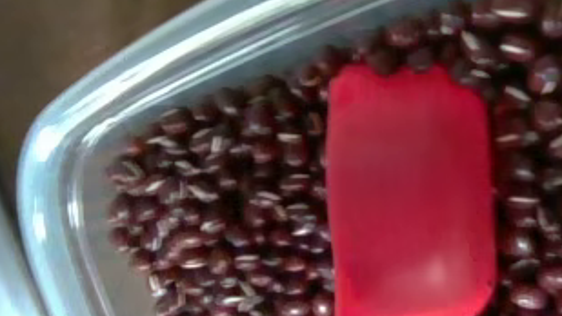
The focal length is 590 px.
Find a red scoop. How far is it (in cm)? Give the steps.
Location: (410, 195)
Opposite edges: (333, 252), (493, 250)
Size in the image = √((493 - 333)² + (252 - 250)²) = 160 px
Real size ≈ 2.9 cm
Depth = focal length × real size / size in the image = 590 × 2.9 / 160 = 10.7 cm
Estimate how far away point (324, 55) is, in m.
0.118
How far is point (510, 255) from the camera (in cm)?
11.5
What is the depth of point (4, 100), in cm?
27.6
